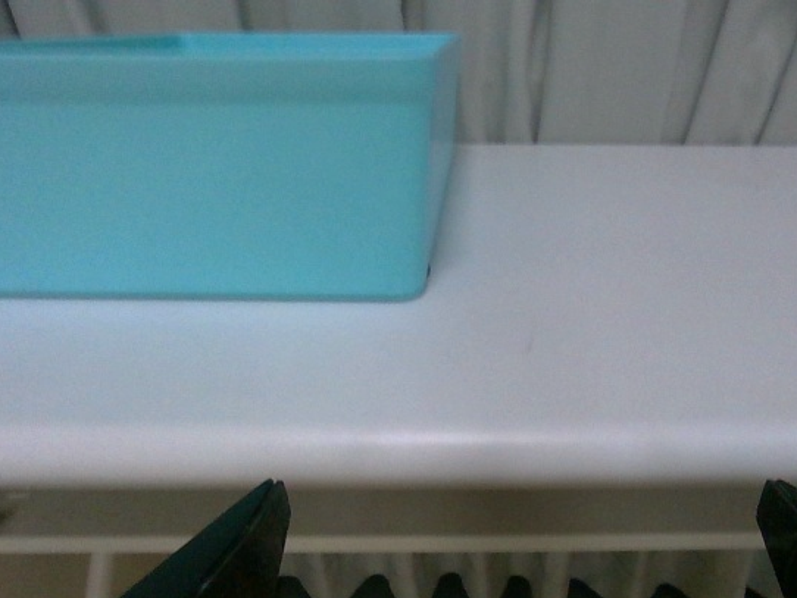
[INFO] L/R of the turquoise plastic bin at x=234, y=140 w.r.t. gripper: left
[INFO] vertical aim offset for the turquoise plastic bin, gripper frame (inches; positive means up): +1
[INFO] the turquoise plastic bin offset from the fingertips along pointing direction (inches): 8
